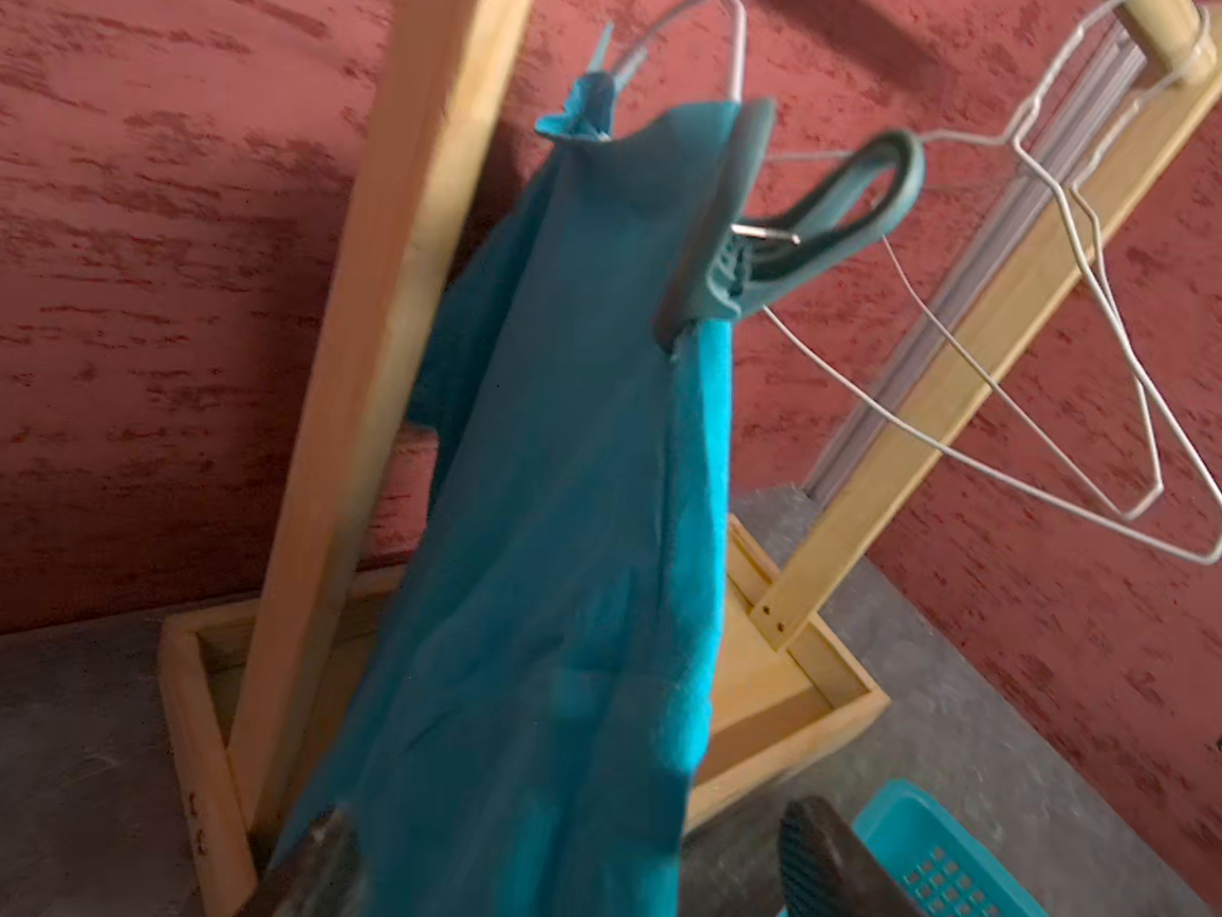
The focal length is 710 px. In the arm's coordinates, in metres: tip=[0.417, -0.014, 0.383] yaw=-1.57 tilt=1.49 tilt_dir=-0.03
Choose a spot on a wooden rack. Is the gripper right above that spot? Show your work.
Wooden rack: at (411, 298)
Where the gripper would land: below the picture
Error right in the picture: about -0.050 m
Error up in the picture: about 0.150 m
Picture right, in the arm's axes = (cos(yaw), sin(yaw)) = (cos(-1.57), sin(-1.57)) = (0.001, -1.000)
Picture up, in the arm's axes = (-sin(yaw), cos(yaw)) = (1.000, 0.001)
Move = error right * picture right + error up * picture up = -0.050 * (0.001, -1.000) + 0.150 * (1.000, 0.001) = (0.150, 0.050) m
Goal = tip + move = (0.417, -0.014) + (0.150, 0.050) = (0.567, 0.036) m
Length of the move = sqrt(0.150^2 + 0.050^2) = 0.158 m
Lined up (within 0.02 m)? 0.158 >= 0.02, so no
